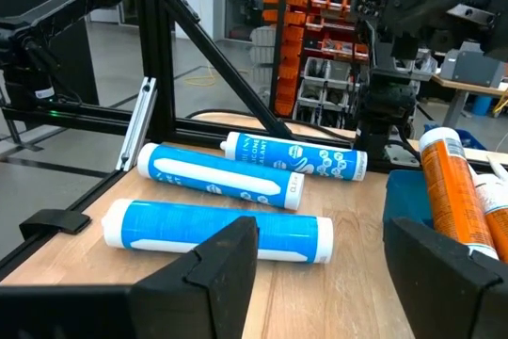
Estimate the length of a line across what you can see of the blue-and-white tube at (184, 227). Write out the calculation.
Real size ≈ 21.7 cm
Endpoints: (101, 221), (332, 240)
Size in pixels = √((332 − 101)² + (240 − 221)²) = 232 px
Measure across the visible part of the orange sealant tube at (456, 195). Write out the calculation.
Real size ≈ 4.4 cm
Endpoints: (431, 204), (474, 190)
Size in pixels = √((474 − 431)² + (204 − 190)²) = 45 px
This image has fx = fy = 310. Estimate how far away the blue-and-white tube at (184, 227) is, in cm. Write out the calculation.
Depth = focal length × real size ÷ size in pixels = 310 × 21.7 ÷ 232 = 29.0 cm
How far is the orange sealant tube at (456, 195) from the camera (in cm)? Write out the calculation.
Depth = focal length × real size ÷ size in pixels = 310 × 4.4 ÷ 45 = 30.3 cm
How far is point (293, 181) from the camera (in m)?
0.376
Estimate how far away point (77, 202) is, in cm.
35.3
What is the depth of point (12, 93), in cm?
50.2
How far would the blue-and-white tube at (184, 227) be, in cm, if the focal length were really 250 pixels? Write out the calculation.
Depth = focal length × real size ÷ size in pixels = 250 × 21.7 ÷ 232 = 23.4 cm
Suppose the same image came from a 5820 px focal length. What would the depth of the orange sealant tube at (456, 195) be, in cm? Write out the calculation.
Depth = focal length × real size ÷ size in pixels = 5820 × 4.4 ÷ 45 = 569.1 cm
